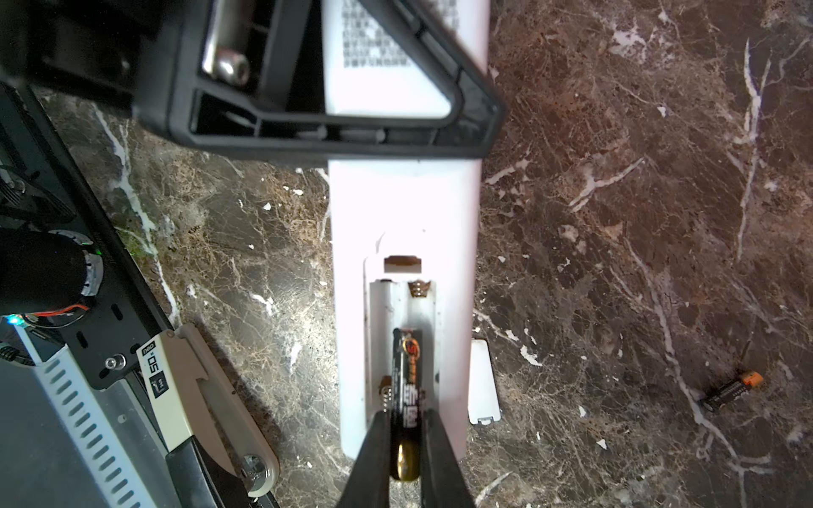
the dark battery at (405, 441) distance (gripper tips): 8 mm
